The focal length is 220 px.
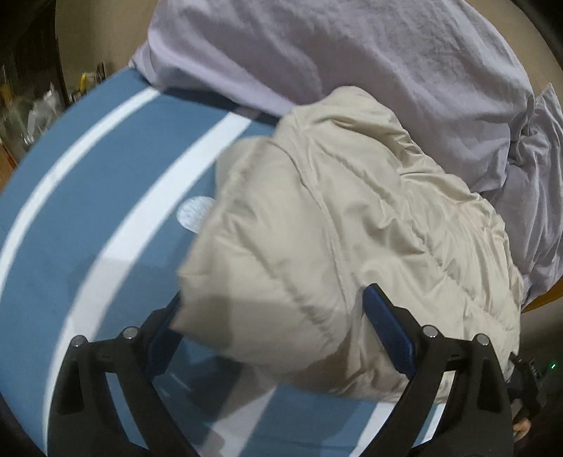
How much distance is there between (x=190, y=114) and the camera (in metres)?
0.203

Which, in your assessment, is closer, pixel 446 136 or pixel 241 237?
pixel 241 237

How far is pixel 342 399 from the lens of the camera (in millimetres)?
133

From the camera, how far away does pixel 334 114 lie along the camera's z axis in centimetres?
14.9

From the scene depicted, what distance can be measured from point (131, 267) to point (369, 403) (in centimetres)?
23.0

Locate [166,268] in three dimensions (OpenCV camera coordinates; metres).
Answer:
(-0.082, 0.028, 0.139)

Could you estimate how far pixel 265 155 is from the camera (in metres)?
0.132

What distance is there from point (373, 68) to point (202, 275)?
23.2cm

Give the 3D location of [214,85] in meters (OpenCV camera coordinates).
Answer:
(-0.075, -0.164, 0.199)

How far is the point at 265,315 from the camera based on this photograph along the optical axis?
0.094 metres

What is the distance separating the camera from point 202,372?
0.117m

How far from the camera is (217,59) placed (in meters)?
0.185

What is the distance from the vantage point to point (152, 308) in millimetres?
124

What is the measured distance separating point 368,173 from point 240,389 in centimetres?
18.1

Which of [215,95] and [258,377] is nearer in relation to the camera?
[258,377]

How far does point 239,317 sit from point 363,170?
126mm

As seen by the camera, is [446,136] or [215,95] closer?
[446,136]
